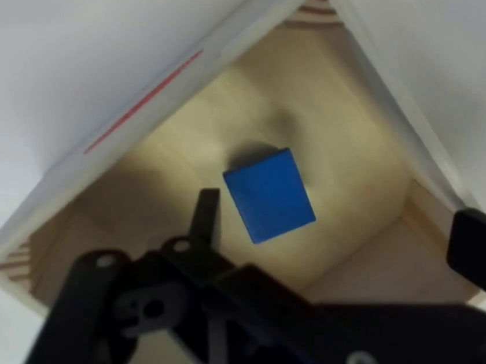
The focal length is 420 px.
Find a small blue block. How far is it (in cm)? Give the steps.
Position in the image: (264, 184)
Endpoints: (256, 162), (284, 232)
Span in the image = √((284 - 256)² + (232 - 162)²) = 75 px
Physical span ≈ 3.4 cm
Depth = focal length · physical span / span in the image = 420 · 3.4 / 75 = 19.0 cm
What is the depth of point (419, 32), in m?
0.182
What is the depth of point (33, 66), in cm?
16.7
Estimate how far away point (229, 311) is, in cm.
9.0
